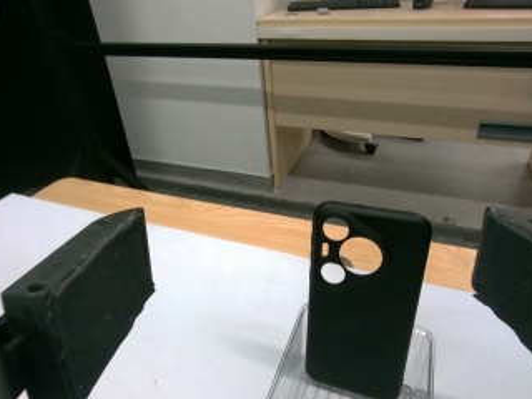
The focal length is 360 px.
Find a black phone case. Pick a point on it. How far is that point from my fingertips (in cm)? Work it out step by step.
Where the fingertips would meet: at (308, 220), depth ≈ 11.2 cm
Black phone case: at (363, 308), depth ≈ 25.7 cm
Forward = object depth - fingertip depth = 25.7 - 11.2 = 14.5 cm
Right of the fingertips ≈ 5.0 cm
Down from the fingertips ≈ 7.1 cm
Straight-line distance = √(forward² + right² + down²) = √(14.5² + 5.0² + 7.1²) = 16.9 cm
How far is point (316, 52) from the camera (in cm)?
102.0
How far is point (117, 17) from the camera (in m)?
1.493
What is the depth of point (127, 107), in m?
1.754
